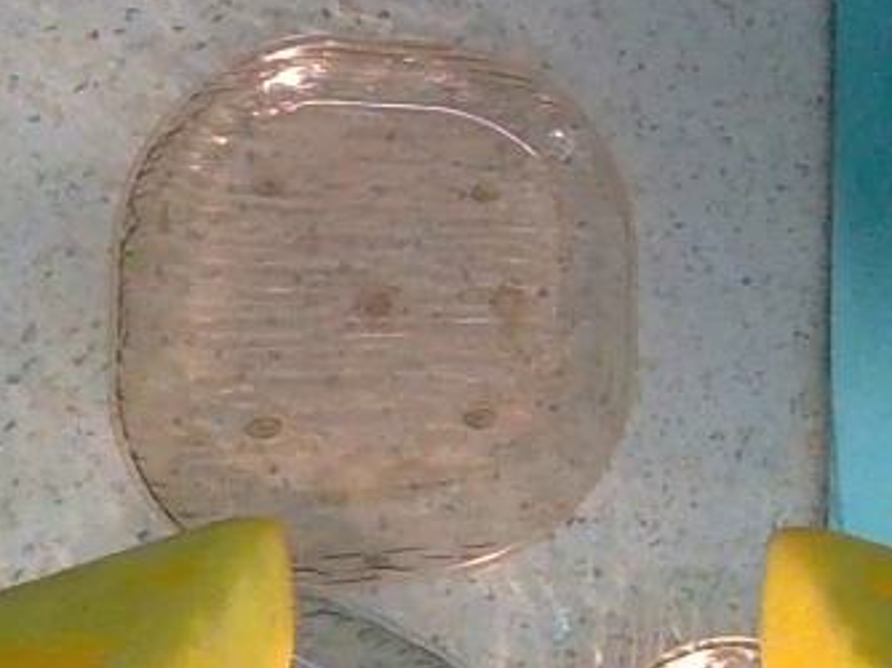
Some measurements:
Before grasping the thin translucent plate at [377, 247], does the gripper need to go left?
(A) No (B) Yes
B
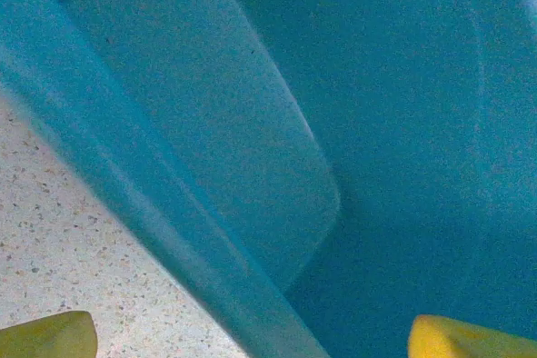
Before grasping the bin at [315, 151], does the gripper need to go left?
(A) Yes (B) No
B
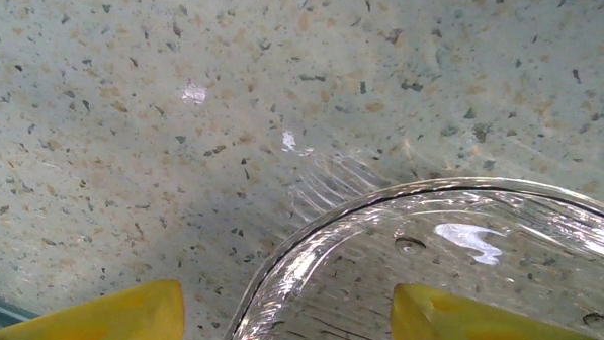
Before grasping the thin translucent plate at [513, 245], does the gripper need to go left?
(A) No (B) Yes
A
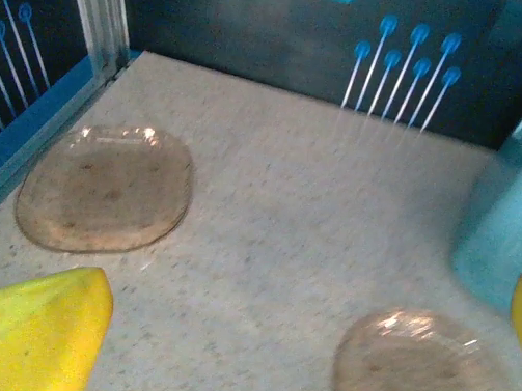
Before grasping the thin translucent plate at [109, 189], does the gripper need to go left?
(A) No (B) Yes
B
